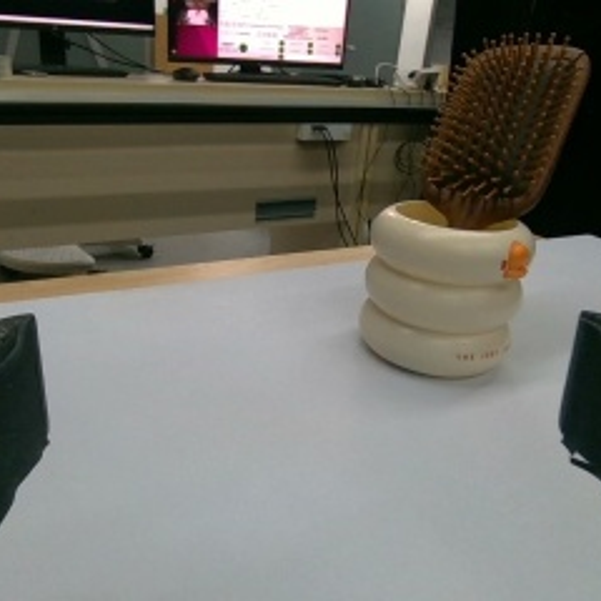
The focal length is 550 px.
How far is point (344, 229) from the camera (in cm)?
181.0
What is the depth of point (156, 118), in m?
1.11
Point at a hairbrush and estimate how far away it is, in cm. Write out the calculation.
Pixel: (517, 83)
Endpoints: (445, 108), (560, 151)
Span in the image = √((560 - 445)² + (151 - 108)²) = 123 px
Physical span ≈ 7.9 cm
Distance from the camera = focal length × physical span / span in the image = 550 × 7.9 / 123 = 35.3 cm
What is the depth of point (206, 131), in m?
1.50
